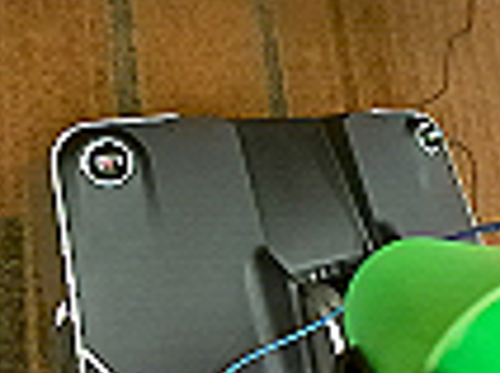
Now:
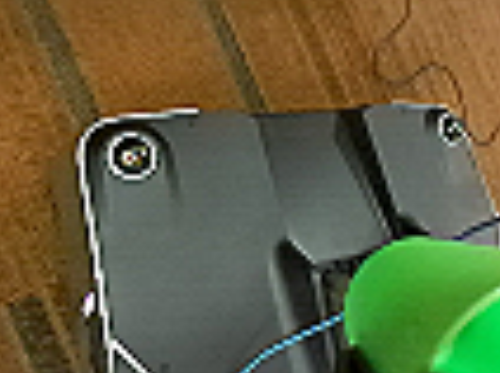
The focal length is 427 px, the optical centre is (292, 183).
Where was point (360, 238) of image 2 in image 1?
[339, 247]
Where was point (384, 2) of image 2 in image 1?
[423, 73]
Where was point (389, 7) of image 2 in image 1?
[426, 78]
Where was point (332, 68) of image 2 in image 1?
hidden
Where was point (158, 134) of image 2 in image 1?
moved
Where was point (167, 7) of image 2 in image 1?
[226, 14]
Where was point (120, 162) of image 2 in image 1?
moved
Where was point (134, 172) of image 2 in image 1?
moved
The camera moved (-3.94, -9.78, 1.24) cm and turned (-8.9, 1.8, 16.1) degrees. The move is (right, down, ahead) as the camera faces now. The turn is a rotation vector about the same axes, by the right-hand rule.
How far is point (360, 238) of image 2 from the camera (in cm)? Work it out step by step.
In image 1: (339, 247)
Lens distortion: small
Without the rotation = (339, 247) rotated by (8.9, -1.8, -16.1) degrees = (332, 168)
Disparity in y = 168 - 238 = -70 px
Pixels from centre = 168 - 183 = -15 px
Depth = (focal length * move down - pixels from centre * move ahead) / disparity = (427 * (-9.78) - (-15) * 1.24) / (-70) = (-4176.06 - (-18.6)) / (-70) = -4157.46 / (-70) = 59.4 cm
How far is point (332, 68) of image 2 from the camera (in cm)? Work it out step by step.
In image 1: hidden, so can't triangulate
Estimated depth ~ 103.2 cm
